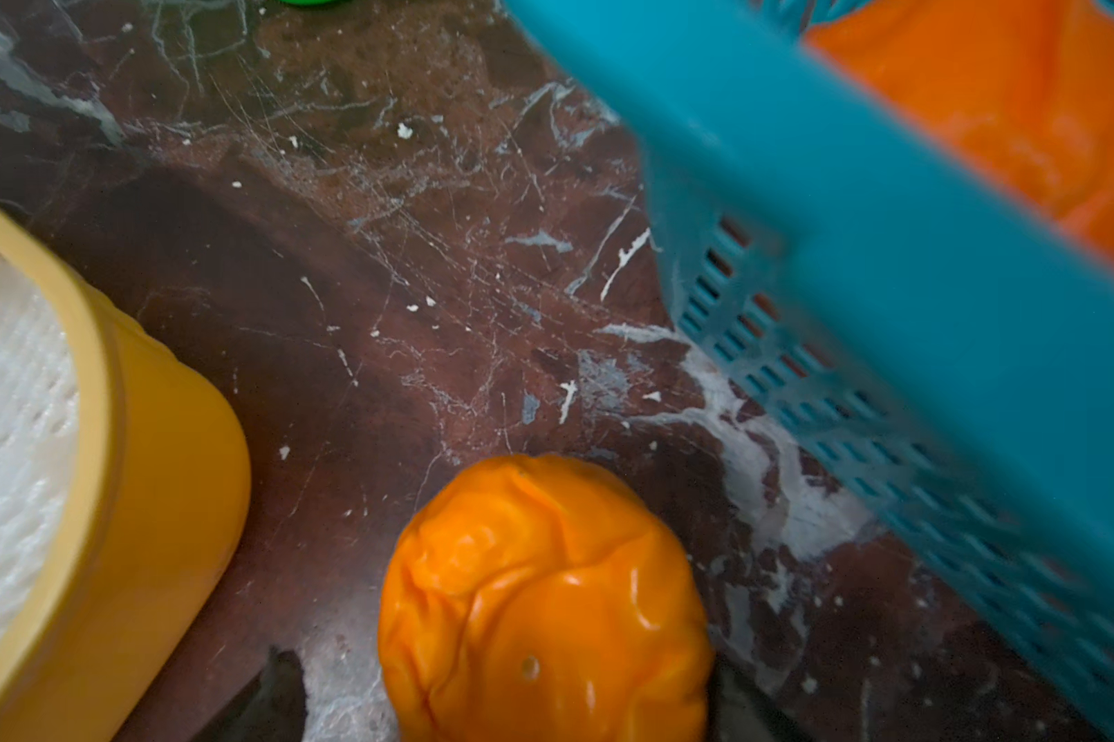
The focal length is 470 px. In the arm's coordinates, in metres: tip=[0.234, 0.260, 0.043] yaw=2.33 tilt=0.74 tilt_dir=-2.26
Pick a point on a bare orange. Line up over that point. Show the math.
Bare orange: at (543, 620)
Where the gripper would land: (498, 673)
Error right in the image ≈ 0.010 m
Error up in the image ≈ 0.012 m
Image right, in the arm's axes = (cos(yaw), sin(yaw)) = (cos(2.33), sin(2.33)) = (-0.688, 0.725)
Image up, in the arm's axes = (-sin(yaw), cos(yaw)) = (-0.725, -0.688)
Move = error right · image right + error up · image up = 0.010 · (-0.688, 0.725) + 0.012 · (-0.725, -0.688) = (-0.016, -0.001) m
Goal = tip + move = (0.234, 0.260) + (-0.016, -0.001) = (0.218, 0.259) m
Length of the move = √((-0.016)² + (-0.001)²) = 0.016 m
Lined up before the move (within 0.02 m)? 0.016 < 0.02, so yes
